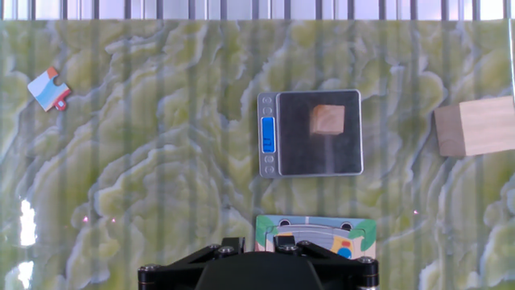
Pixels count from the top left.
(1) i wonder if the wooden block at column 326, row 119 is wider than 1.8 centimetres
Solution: yes
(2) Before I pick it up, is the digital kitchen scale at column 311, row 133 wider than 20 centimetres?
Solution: no
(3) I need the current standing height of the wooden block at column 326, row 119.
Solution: 4.7 centimetres
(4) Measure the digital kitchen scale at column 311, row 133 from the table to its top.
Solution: 4.6 centimetres
